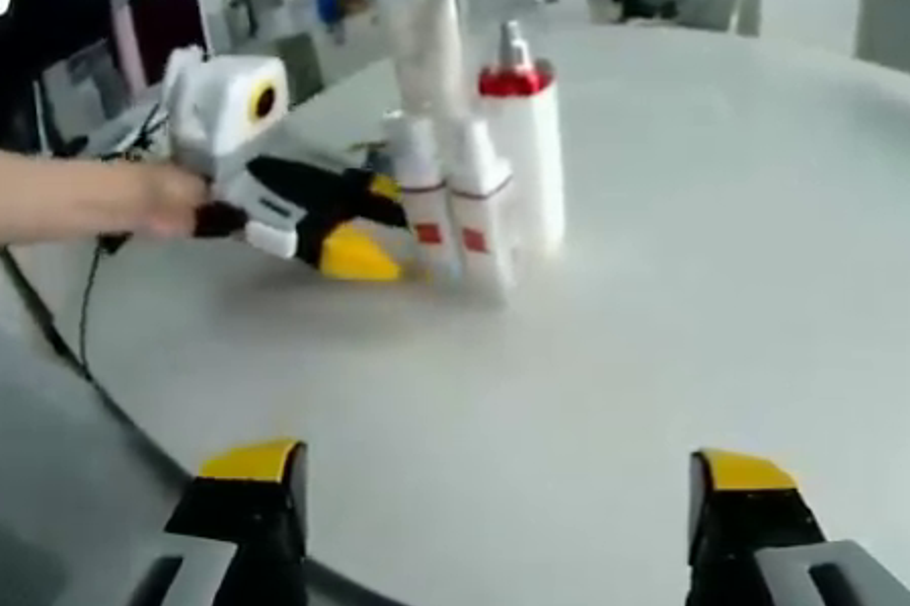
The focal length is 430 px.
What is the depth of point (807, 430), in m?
0.158
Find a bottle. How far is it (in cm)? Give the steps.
Pixel: (479, 173)
Opposite edges: (453, 209), (508, 207)
Apparent size = sqrt((508 - 453)**2 + (209 - 207)**2) = 55 px
True size ~ 2.8 cm
Distance from the camera = focal length * true size / apparent size = 430 * 2.8 / 55 = 21.9 cm
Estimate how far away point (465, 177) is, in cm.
21.0
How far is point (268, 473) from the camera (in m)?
0.083
